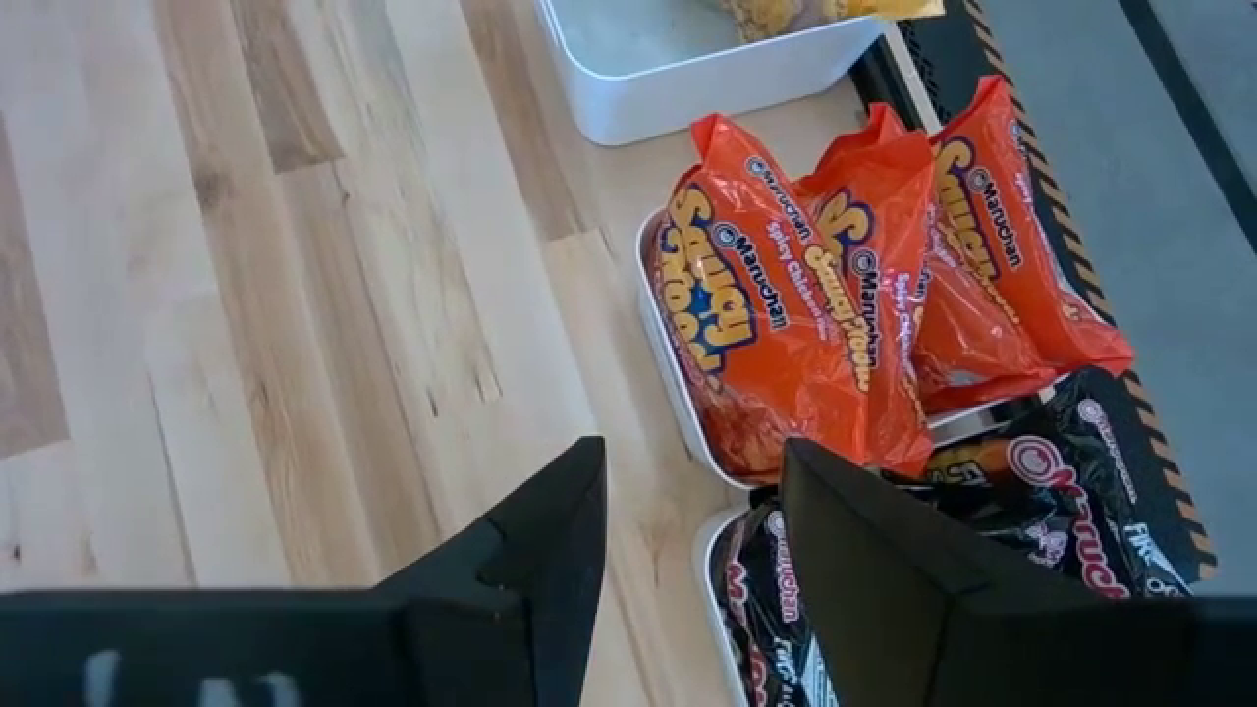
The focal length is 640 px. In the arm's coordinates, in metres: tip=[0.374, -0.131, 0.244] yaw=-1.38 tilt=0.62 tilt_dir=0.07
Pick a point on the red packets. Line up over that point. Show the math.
Red packets: pixel (825, 295)
Where the gripper would land: (614, 502)
Error right in the picture ≈ 0.066 m
Error up in the picture ≈ 0.070 m
Picture right, in the arm's axes = (cos(yaw), sin(yaw)) = (cos(-1.38), sin(-1.38)) = (0.190, -0.982)
Picture up, in the arm's axes = (-sin(yaw), cos(yaw)) = (0.982, 0.190)
Move = error right · picture right + error up · picture up = 0.066 · (0.190, -0.982) + 0.070 · (0.982, 0.190) = (0.081, -0.052) m
Goal = tip + move = (0.374, -0.131) + (0.081, -0.052) = (0.455, -0.183) m
Distance to move = √(0.081² + (-0.052)²) = 0.096 m
Already lined up (within 0.02 m)? 0.096 ≥ 0.02, so no
